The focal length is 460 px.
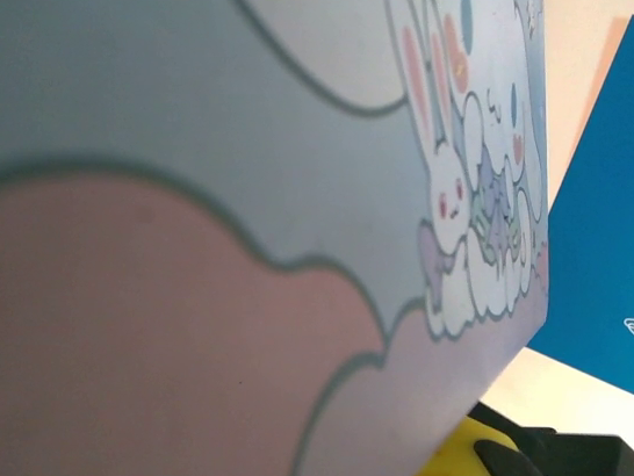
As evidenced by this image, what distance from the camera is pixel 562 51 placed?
549 millimetres

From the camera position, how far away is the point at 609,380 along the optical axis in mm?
583

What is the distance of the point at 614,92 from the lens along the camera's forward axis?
0.533m

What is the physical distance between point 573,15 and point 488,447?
24.64 inches

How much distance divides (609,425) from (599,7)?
51.2 cm

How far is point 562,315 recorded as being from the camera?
23.52 inches

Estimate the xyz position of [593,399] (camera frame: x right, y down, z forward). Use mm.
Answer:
(354, 207, 598)

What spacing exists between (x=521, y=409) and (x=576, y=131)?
0.377 meters

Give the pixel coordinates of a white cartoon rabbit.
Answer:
[447,199]

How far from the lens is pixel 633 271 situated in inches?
21.79

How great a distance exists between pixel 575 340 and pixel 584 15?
39.9cm

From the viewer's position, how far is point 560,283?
0.592 m

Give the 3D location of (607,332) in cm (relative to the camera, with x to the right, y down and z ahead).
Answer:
(36.0, 11.7, 57.6)

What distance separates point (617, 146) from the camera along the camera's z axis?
0.541 metres

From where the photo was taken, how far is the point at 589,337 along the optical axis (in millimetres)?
586
